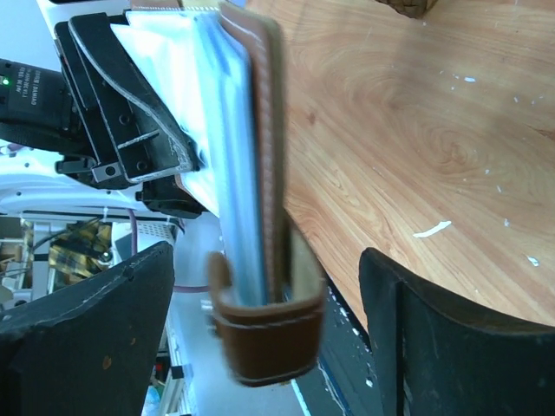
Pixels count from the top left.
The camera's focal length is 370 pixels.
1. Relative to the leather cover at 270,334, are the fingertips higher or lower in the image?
Higher.
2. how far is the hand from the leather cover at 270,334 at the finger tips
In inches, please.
Around 3.1 inches.
